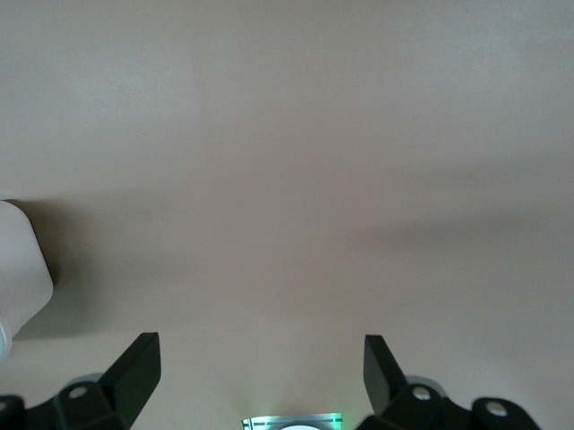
[request] Distance of point (349, 83) from the lens? (in centimeters) No need to be exact.
[reply] 49 centimeters
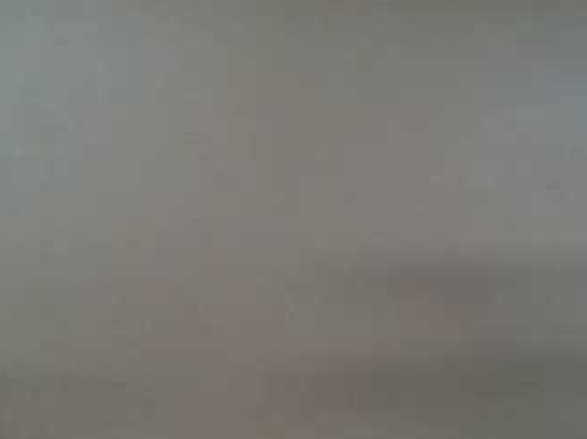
[request] Distance of point (508, 186) from the lens? (in centimeters) No need to be exact.
[reply] 54 centimeters
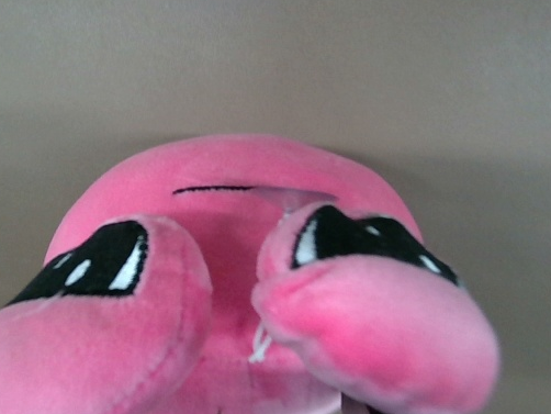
[request] Distance of point (364, 55) from the lens? (in centimeters) No need to be exact.
[reply] 25 centimeters
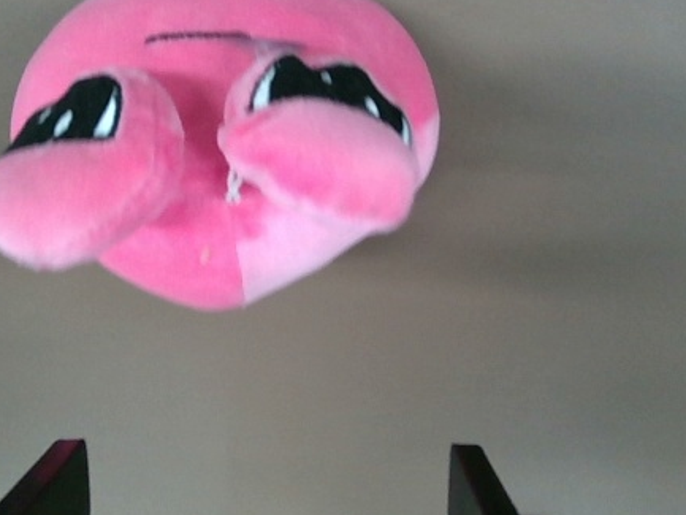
[request] Distance of point (621, 230) from the lens? (in centimeters) No need to be exact.
[reply] 37 centimeters
